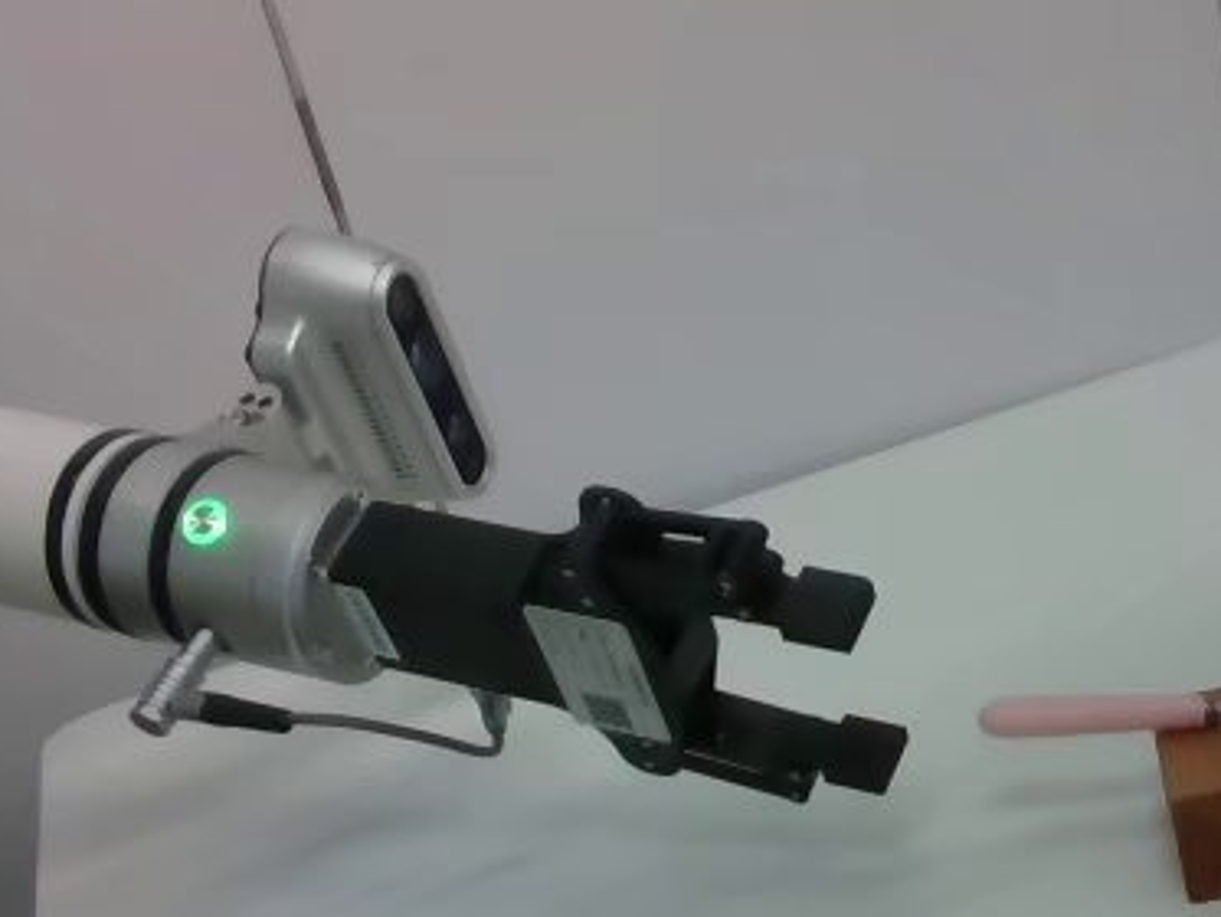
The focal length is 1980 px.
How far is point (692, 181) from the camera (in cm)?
84.6
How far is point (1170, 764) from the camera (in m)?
0.491
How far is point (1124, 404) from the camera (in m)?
0.901
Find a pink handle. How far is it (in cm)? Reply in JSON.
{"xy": [1022, 715], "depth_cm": 51.4}
